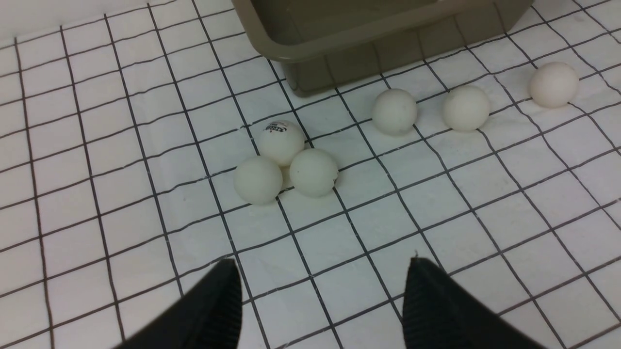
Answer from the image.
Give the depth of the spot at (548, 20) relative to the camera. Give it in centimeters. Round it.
~47cm
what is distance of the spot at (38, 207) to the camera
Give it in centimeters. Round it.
~37cm
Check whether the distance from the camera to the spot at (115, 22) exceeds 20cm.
Yep
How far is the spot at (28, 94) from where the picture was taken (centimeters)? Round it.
~43cm
